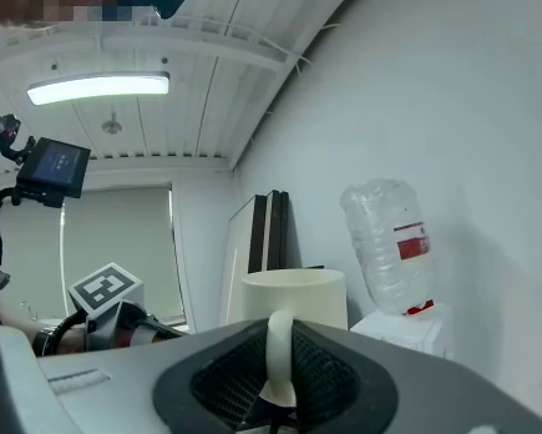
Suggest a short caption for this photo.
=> Gripper camera facing a pale mug
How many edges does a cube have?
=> A cube has 12 edges.
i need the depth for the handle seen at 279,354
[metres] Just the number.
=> 0.09
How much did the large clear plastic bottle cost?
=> I can't tell the price of the bottle from a photo.
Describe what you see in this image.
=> A wide-angle view past a dark gripper shows a cream mug on a grey surface, with a large clear plastic bottle on a white box, a black-and-white marker cube and a lit ceiling lamp in a white room.
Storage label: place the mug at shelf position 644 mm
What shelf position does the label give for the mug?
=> The label gives a shelf position of 644 mm.
